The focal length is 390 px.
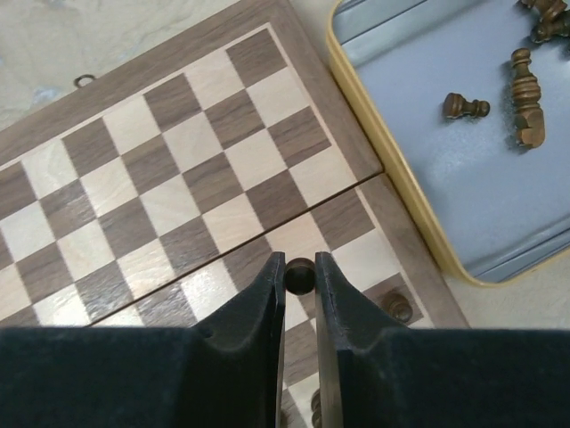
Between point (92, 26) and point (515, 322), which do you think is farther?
point (92, 26)

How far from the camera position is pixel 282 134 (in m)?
0.243

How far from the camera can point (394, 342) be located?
0.033 meters

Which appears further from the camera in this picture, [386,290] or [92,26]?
[92,26]

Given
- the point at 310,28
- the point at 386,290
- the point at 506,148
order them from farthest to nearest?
the point at 310,28 > the point at 506,148 > the point at 386,290

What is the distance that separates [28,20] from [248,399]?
35.2 cm

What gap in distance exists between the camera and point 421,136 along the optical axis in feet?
0.841

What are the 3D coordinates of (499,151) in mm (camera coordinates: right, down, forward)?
(143, -42, 250)

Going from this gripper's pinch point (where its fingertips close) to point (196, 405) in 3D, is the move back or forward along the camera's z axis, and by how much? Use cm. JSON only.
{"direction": "back", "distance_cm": 11.0}

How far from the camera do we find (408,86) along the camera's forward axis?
26.0 cm

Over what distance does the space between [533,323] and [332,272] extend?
0.199m

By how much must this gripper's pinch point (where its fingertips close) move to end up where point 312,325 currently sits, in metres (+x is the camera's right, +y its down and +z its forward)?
(0.010, 0.049, 0.081)

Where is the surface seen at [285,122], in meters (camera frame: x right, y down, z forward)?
(0.001, -0.057, 0.244)

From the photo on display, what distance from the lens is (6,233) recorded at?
0.257 meters

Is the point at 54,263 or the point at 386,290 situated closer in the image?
the point at 386,290

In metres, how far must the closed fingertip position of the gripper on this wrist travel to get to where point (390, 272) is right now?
0.099

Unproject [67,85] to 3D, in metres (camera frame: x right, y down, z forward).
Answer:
(-0.159, -0.094, 0.291)

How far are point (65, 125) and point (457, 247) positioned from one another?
0.269 m

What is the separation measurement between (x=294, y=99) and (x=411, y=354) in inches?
9.00

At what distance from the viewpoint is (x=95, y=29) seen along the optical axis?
0.293 metres

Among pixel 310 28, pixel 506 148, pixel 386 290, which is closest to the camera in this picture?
pixel 386 290

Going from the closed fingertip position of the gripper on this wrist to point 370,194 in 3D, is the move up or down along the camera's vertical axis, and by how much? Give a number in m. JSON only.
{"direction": "up", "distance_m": 0.029}

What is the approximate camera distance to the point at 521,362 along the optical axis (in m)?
0.031

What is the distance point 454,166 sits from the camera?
0.828ft

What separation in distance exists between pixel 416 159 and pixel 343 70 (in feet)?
0.258

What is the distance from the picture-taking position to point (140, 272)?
244 millimetres

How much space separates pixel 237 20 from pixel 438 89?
142mm
